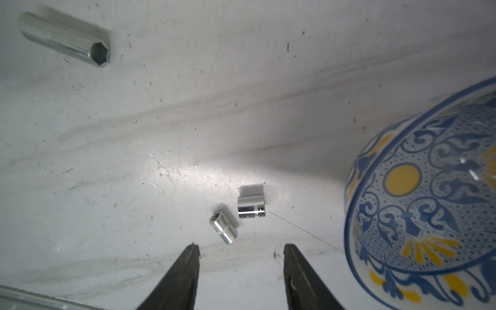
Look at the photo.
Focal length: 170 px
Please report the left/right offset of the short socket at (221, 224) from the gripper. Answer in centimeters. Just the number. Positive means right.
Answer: -1.9
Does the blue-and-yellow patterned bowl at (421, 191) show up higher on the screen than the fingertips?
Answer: yes
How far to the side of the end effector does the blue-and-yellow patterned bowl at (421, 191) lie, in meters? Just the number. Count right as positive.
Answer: +0.127
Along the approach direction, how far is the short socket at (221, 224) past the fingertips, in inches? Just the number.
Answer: 1.7
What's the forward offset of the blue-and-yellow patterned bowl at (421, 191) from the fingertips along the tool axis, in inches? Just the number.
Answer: 1.5
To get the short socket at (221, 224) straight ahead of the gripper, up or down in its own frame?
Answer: down
